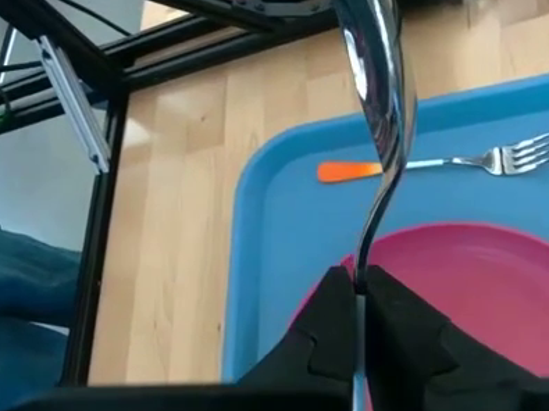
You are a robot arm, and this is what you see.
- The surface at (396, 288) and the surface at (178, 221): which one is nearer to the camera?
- the surface at (396, 288)
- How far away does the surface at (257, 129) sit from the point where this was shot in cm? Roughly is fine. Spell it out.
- forty-seven centimetres
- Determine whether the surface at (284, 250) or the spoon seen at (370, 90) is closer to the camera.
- the spoon seen at (370, 90)
